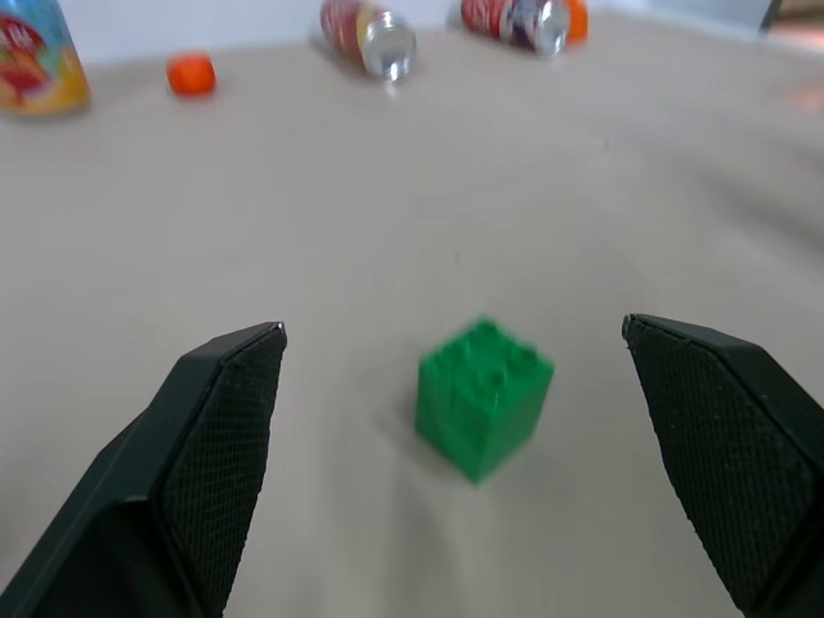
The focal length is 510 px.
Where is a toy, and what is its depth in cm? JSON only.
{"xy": [484, 383], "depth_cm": 15.1}
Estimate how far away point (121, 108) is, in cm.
40.9
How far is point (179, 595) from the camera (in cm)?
6.2
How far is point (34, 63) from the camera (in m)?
0.350
